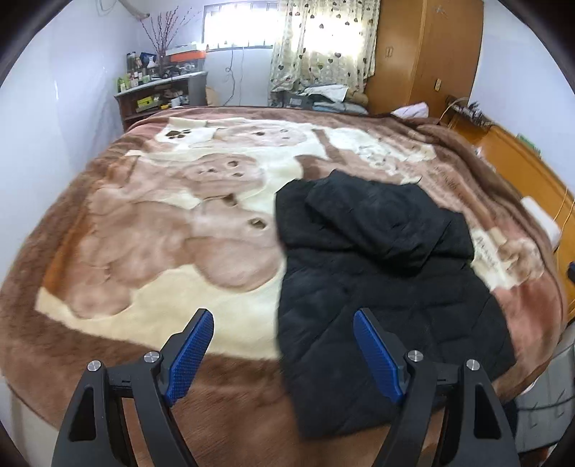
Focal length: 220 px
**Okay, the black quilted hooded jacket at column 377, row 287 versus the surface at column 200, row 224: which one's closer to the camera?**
the black quilted hooded jacket at column 377, row 287

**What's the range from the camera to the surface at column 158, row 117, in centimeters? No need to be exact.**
84cm

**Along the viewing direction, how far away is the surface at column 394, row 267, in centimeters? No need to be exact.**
39cm

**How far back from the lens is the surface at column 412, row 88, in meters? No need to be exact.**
0.94m

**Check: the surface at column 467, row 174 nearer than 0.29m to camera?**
no

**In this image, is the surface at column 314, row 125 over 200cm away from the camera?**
no

